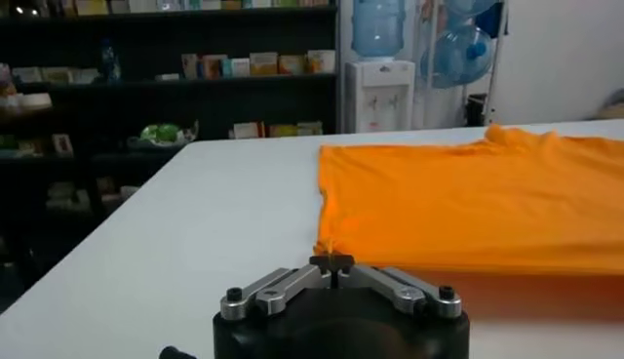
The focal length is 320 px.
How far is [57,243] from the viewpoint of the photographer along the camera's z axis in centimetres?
177.6

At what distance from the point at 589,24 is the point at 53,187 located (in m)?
3.409

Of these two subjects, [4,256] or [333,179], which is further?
[4,256]

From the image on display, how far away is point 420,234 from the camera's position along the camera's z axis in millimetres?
334

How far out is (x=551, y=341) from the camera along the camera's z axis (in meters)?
0.217

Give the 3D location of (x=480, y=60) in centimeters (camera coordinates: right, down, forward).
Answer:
(77.9, -57.2, 149.9)

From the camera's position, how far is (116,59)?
5.384 ft

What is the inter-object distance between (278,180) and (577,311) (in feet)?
1.235

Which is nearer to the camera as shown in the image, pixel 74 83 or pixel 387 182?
pixel 387 182

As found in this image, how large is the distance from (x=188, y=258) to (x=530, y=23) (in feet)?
7.570

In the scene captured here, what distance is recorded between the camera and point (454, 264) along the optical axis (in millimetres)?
269

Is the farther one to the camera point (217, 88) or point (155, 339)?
point (217, 88)

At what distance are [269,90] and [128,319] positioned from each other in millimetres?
1751

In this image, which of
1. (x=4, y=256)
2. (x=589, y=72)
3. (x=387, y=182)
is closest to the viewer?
(x=387, y=182)

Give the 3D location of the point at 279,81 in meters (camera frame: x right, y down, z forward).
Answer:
(-0.207, -0.584, 1.857)

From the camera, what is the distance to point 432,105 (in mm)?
2025

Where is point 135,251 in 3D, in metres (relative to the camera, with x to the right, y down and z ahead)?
(-0.191, 0.073, 0.338)

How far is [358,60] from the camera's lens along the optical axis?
168.7cm

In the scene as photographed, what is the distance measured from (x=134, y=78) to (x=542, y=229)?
2.060 m

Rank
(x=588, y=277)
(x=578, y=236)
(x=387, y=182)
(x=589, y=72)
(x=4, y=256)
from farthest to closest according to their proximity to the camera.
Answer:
1. (x=589, y=72)
2. (x=4, y=256)
3. (x=387, y=182)
4. (x=578, y=236)
5. (x=588, y=277)

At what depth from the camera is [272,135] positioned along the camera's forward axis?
75.72 inches

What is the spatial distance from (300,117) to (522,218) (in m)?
1.681

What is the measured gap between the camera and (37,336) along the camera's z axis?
241 mm
